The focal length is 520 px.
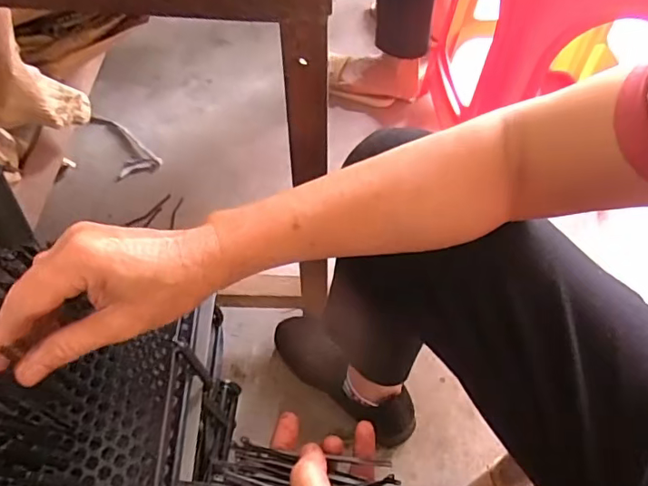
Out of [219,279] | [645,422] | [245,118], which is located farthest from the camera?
[245,118]

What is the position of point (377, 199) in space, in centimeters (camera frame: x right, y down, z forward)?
(3.5, -2.8, 34.0)

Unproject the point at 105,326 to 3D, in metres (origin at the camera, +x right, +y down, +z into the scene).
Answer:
(-0.121, 0.047, 0.308)

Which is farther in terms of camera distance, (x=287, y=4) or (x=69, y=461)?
(x=287, y=4)

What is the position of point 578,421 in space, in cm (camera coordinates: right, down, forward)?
(20.2, 14.1, 39.8)

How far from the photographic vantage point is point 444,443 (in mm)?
758

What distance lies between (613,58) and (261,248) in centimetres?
105.9

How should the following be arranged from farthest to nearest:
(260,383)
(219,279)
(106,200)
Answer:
1. (106,200)
2. (260,383)
3. (219,279)

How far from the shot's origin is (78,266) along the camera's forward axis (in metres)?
0.29

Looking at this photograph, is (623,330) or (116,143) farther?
(116,143)

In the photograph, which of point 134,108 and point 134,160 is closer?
point 134,160

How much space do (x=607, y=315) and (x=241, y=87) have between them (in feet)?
3.15

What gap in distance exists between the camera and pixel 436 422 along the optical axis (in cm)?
77.1

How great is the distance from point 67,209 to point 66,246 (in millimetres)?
778

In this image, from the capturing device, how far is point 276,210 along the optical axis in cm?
34.0

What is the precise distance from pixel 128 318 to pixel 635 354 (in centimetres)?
36.8

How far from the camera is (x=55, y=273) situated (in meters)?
0.29

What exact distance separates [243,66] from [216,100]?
0.11m

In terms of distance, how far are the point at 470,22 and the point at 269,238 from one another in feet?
3.24

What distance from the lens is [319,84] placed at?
479 millimetres

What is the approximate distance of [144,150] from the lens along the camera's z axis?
1.08 meters

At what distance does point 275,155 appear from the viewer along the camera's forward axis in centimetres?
109.5

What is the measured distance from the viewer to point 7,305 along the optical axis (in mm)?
294
